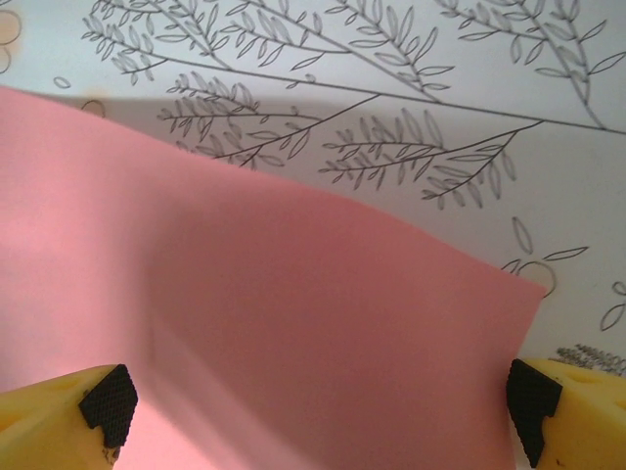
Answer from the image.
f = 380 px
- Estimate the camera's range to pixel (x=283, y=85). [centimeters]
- Roughly 10.4cm.
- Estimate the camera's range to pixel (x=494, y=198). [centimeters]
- That's 9.4cm.
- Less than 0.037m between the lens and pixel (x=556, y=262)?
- nope
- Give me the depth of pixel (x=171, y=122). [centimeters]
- 11.0cm, roughly.
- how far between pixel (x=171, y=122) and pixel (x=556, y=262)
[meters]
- I get 0.109m.
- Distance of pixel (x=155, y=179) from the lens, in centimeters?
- 11.0cm.
